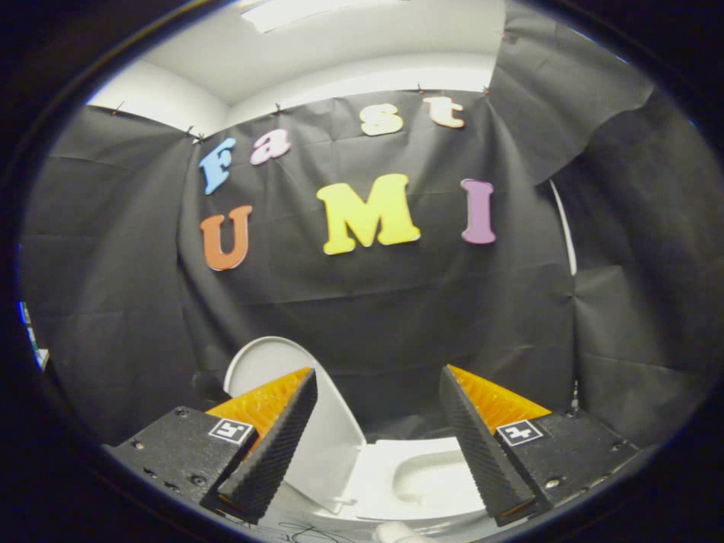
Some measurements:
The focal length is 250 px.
Input: Need to know the nearer one: the surface at (x=443, y=283) or the surface at (x=226, y=344). Return JSON.
Output: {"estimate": "surface at (x=443, y=283)"}
Input: Is the camera more than 200 centimeters away from the surface at (x=383, y=273)? Return JSON.
Output: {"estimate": false}
Input: Can you tell how far the surface at (x=327, y=351) is from the camera? Give it in cm. Return JSON.
Output: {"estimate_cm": 105.1}
Input: Depth estimate for the surface at (x=190, y=256), please. Give it in cm. Return JSON.
Output: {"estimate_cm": 111.6}
